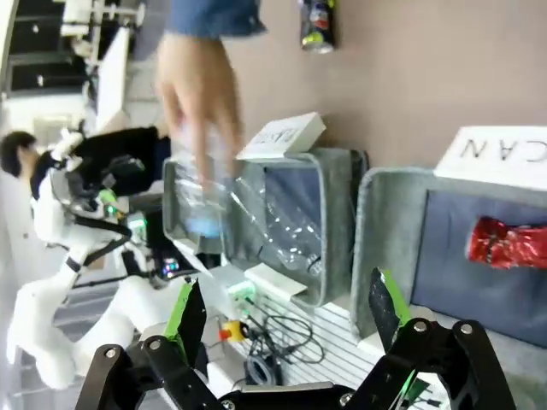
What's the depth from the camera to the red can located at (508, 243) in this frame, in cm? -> 25.5 cm
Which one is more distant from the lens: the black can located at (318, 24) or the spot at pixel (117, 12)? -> The spot at pixel (117, 12)
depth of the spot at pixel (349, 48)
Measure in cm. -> 42.5 cm
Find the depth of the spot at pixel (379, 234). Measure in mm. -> 377 mm
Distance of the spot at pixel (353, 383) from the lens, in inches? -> 27.2 in
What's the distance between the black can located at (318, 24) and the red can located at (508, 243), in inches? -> 15.7 in
